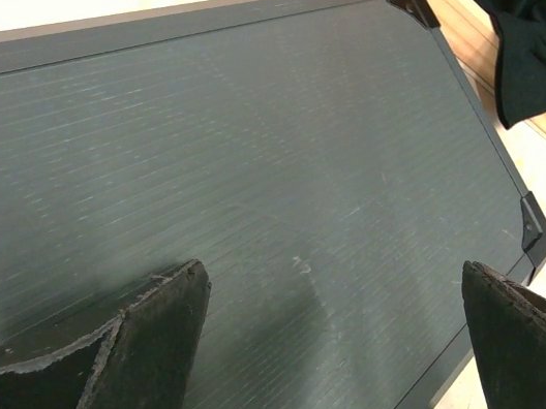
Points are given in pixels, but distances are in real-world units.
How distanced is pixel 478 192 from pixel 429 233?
55mm

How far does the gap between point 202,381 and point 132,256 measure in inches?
1.81

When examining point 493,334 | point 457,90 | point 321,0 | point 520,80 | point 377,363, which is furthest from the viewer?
point 520,80

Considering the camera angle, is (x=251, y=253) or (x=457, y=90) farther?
(x=457, y=90)

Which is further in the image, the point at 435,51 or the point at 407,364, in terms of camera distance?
the point at 435,51

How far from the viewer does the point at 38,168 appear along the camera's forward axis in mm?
144

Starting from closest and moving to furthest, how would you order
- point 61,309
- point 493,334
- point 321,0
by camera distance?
point 493,334 → point 61,309 → point 321,0

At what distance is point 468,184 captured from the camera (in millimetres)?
247

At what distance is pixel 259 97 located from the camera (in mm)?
193

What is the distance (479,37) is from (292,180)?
13.61 inches

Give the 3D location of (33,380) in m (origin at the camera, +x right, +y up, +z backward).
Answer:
(-0.035, -0.026, -0.069)

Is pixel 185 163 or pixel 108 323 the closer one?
pixel 108 323

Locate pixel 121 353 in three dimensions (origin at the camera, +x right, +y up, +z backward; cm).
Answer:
(-3.1, -3.1, -9.5)

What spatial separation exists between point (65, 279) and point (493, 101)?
447 millimetres

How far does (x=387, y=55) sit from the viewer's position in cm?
24.5

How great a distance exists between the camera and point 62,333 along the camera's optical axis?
0.092 meters

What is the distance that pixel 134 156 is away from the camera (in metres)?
0.159

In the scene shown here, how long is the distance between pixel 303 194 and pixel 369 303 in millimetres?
55

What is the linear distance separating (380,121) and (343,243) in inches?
2.87

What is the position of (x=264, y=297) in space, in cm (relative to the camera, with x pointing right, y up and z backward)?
(-0.3, -3.5, -16.6)

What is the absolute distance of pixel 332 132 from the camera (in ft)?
0.682

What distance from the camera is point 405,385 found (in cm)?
18.2

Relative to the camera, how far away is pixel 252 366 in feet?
0.510
